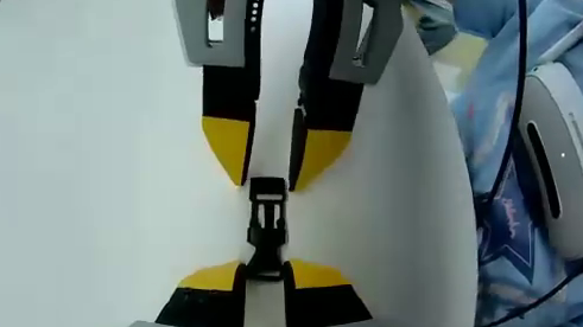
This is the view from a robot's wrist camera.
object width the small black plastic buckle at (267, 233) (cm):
2.0
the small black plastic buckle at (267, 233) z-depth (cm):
12.3
